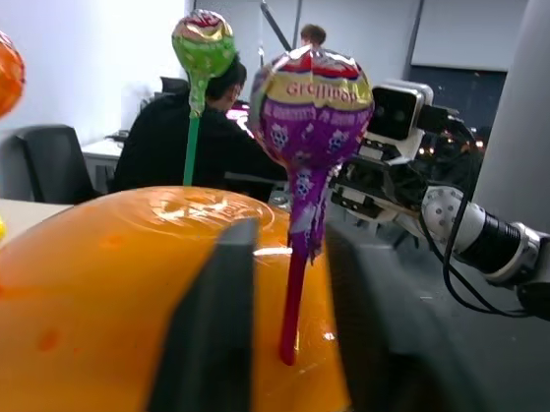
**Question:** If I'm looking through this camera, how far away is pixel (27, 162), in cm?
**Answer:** 100.6 cm

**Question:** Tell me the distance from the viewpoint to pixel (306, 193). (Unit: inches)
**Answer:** 3.8 in

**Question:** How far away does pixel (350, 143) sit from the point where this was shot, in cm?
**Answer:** 9.3 cm

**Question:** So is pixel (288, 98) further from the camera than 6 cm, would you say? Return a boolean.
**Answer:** True

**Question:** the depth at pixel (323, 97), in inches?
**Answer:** 3.6 in

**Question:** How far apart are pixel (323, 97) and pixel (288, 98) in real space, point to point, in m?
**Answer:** 0.008 m

